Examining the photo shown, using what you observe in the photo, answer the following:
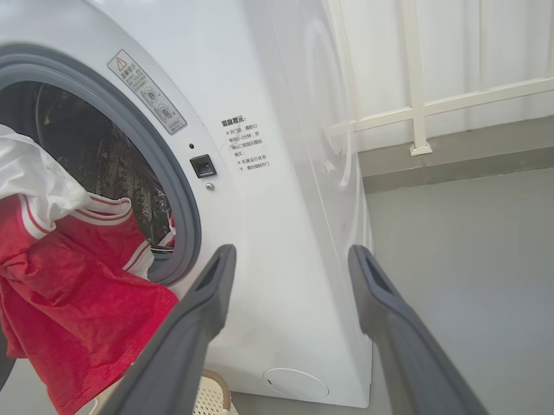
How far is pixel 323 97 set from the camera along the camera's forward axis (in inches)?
13.09

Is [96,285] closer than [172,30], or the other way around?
[172,30]

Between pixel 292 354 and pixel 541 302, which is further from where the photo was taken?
pixel 541 302

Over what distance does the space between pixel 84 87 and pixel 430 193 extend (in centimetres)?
82.4

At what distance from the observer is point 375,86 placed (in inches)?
32.37

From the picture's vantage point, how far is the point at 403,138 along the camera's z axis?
3.015 feet

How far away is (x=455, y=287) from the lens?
54.1 cm

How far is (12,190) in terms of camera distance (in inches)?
9.60

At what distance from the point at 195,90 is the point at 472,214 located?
72.7cm

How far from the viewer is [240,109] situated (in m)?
0.20

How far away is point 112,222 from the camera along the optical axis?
0.34 m

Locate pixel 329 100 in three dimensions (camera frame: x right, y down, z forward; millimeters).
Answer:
(68, -140, 364)

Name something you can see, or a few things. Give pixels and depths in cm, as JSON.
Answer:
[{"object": "grey step", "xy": [491, 146], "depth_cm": 78.3}]

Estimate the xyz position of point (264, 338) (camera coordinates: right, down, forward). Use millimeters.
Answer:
(-16, 165, 359)

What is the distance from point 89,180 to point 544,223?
0.93 metres

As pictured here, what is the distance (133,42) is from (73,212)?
0.20 m

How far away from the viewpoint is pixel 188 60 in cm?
19.3

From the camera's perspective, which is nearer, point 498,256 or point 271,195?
point 271,195
